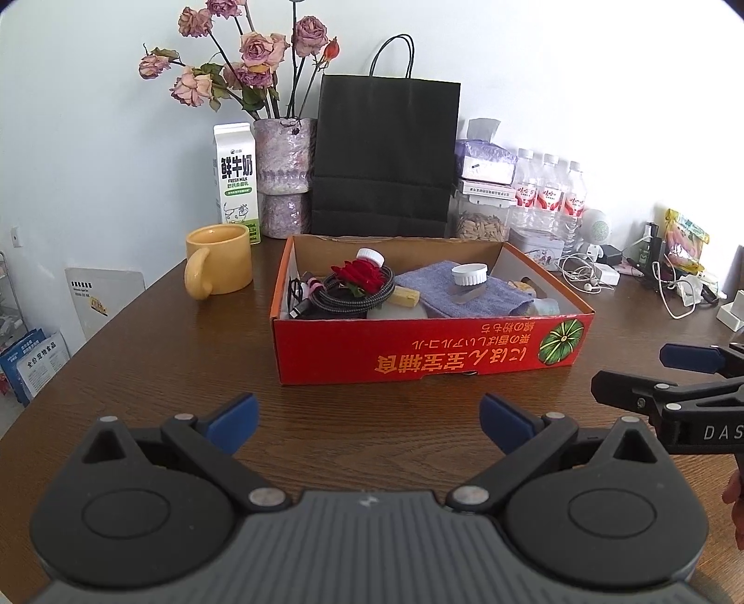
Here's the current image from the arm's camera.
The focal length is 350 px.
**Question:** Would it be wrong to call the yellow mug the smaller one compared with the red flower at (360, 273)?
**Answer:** Yes

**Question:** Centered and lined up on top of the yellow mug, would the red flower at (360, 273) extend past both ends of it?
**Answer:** No

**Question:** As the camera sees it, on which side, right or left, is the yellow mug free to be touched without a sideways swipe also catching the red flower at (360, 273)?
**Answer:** Left

